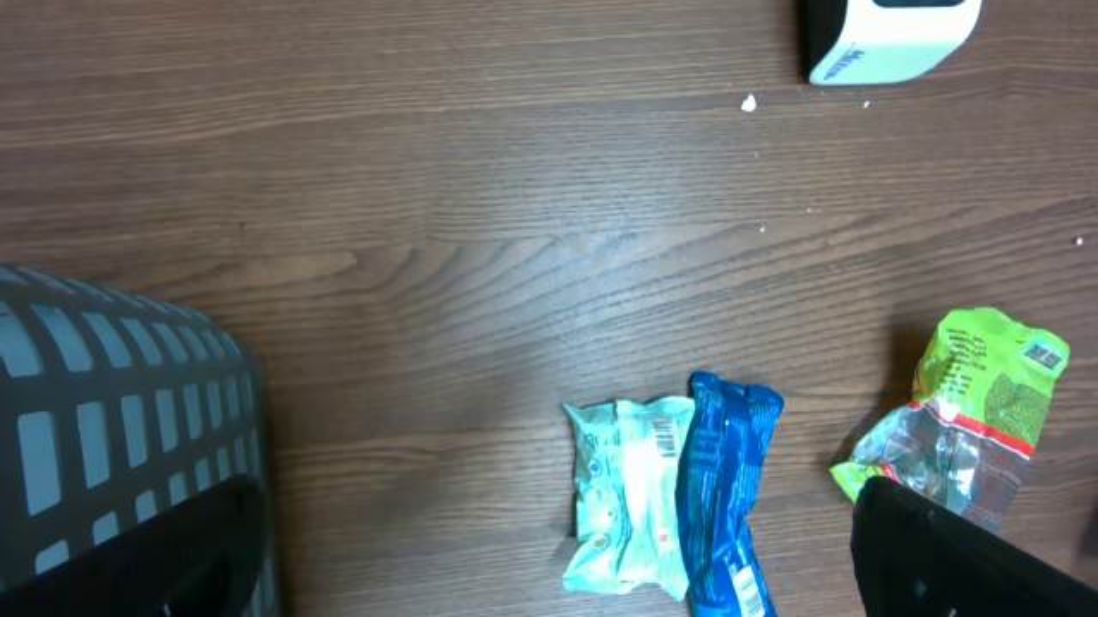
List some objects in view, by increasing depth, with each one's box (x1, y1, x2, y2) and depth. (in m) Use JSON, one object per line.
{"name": "gray plastic basket", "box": [0, 267, 280, 617], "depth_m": 0.194}
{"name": "green plastic packet", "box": [563, 396, 695, 600], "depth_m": 0.340}
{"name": "blue wrapper", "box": [676, 372, 784, 617], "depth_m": 0.358}
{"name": "green plastic packet", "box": [830, 307, 1069, 531], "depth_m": 0.371}

